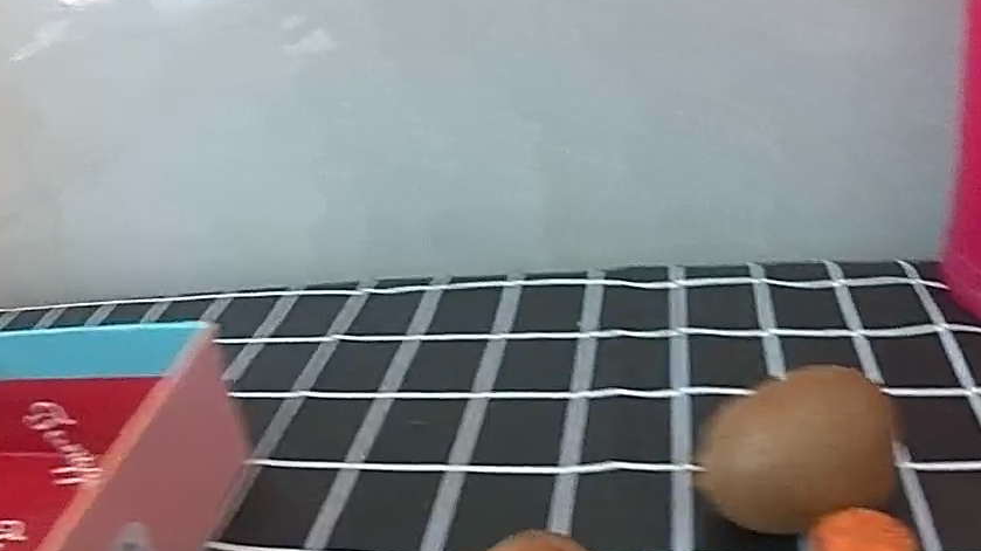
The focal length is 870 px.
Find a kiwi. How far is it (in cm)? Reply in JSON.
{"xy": [801, 449], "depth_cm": 23.4}
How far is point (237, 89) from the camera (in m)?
0.44
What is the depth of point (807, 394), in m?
0.24
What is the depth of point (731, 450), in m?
0.24
